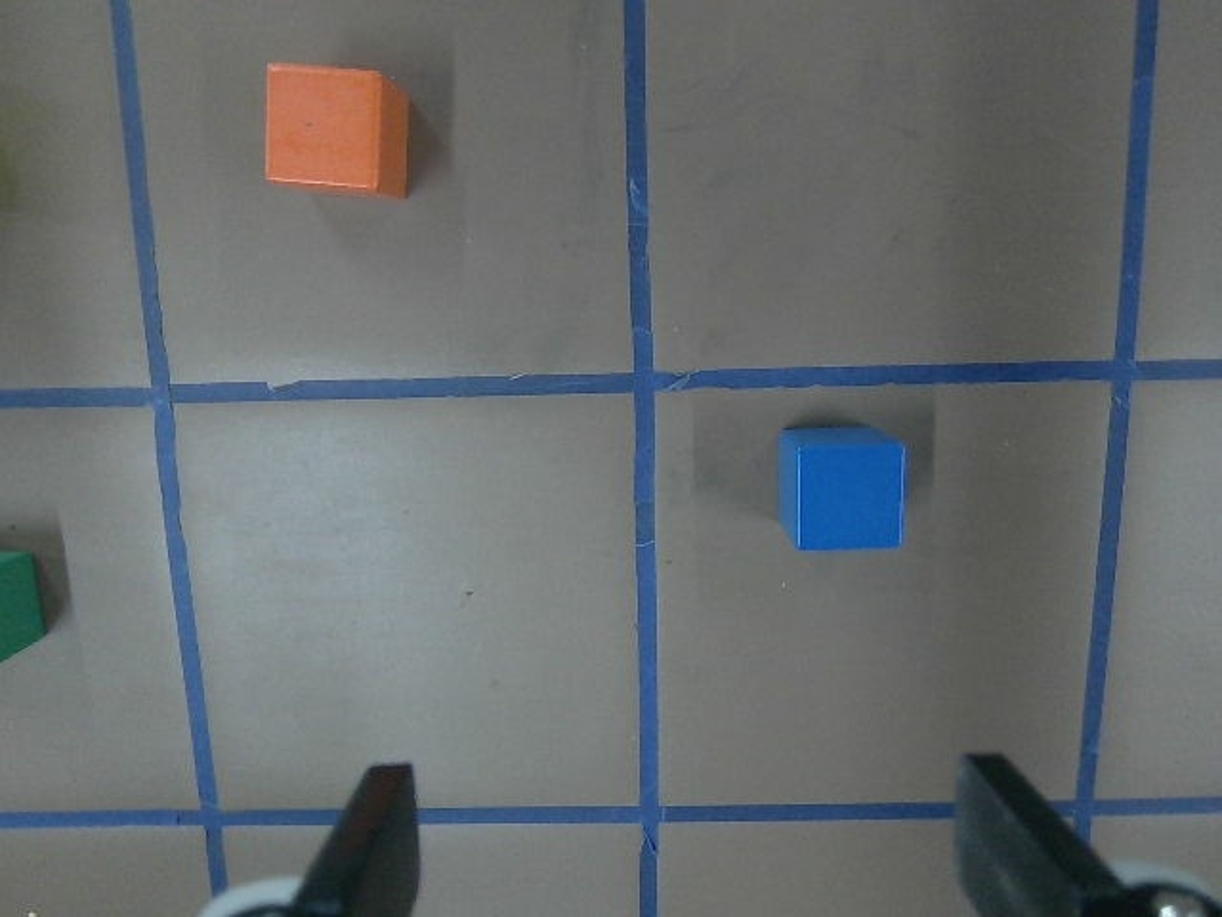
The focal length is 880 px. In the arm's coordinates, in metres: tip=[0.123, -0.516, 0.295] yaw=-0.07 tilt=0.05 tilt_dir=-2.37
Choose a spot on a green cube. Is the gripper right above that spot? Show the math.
Green cube: at (23, 629)
Going straight down, the gripper lands at: (658, 497)
Offset right in the picture: about -0.331 m
Offset up in the picture: about -0.065 m
Picture right, in the arm's axes = (cos(yaw), sin(yaw)) = (cos(-0.07), sin(-0.07)) = (0.998, -0.070)
Picture up, in the arm's axes = (-sin(yaw), cos(yaw)) = (0.070, 0.998)
Move = offset right * picture right + offset up * picture up = -0.331 * (0.998, -0.070) + (-0.065) * (0.070, 0.998) = (-0.335, -0.042) m
New position = tip + move = (0.123, -0.516) + (-0.335, -0.042) = (-0.212, -0.558) m
Length of the move = sqrt((-0.335)^2 + (-0.042)^2) = 0.338 m
Lined up (within 0.02 m)? 0.338 >= 0.02, so no
